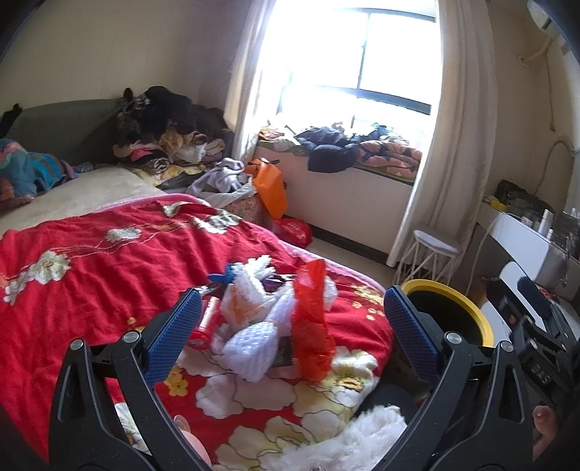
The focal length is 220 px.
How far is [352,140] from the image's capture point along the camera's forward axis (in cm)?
153.4

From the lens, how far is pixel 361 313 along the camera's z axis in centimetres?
38.0

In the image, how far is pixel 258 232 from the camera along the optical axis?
23.13 inches

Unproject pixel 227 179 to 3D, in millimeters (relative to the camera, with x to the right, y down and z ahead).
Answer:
(-440, -365, 1512)

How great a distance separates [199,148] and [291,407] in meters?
1.81

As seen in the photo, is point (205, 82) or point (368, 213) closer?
point (368, 213)

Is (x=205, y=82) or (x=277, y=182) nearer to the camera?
(x=277, y=182)

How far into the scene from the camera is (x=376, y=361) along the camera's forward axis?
0.28 m

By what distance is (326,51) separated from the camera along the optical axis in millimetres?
1957

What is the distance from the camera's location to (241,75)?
1.63 metres

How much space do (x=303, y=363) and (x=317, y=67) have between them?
278.4 cm

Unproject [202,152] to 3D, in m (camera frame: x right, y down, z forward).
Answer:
(-0.711, -0.636, 1.647)

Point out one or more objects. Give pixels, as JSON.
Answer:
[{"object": "red floral quilt", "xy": [90, 274]}, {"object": "crumpled red plastic mesh bag", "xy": [311, 333]}, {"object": "small red tube", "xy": [205, 323]}]

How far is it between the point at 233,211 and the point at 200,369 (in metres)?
1.37

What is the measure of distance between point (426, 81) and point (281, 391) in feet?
8.49

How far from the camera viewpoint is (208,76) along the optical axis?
208.2cm

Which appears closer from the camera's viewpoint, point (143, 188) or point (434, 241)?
point (143, 188)

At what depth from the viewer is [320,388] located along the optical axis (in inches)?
8.77
